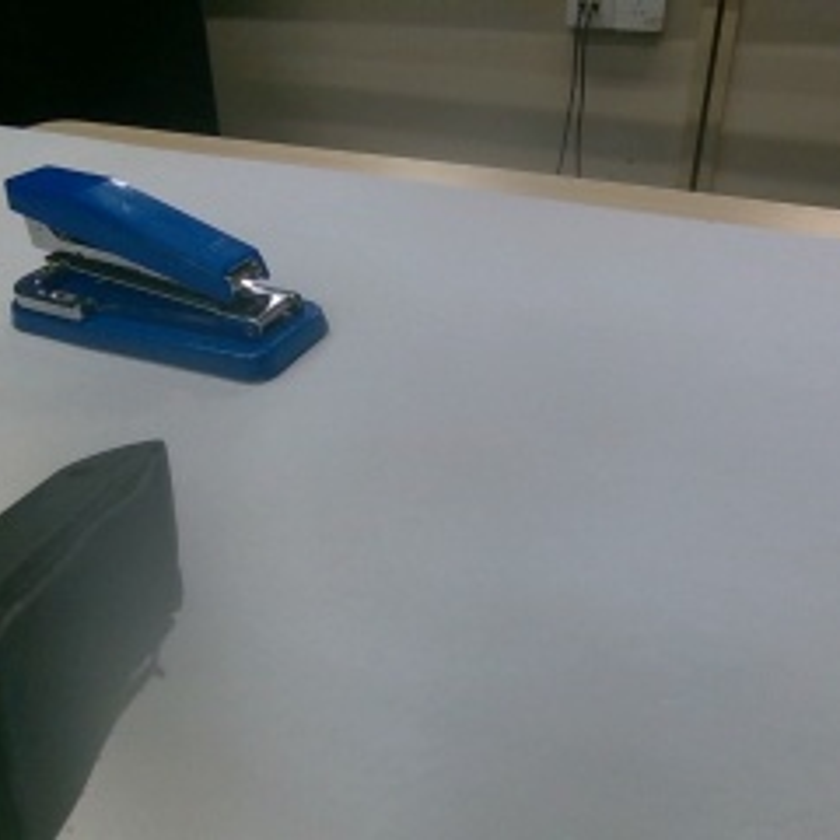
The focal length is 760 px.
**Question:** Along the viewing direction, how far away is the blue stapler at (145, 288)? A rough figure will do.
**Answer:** 29 centimetres.

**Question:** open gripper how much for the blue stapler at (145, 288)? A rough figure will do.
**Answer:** 6 centimetres.

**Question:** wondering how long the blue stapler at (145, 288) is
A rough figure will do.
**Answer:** 12 centimetres.

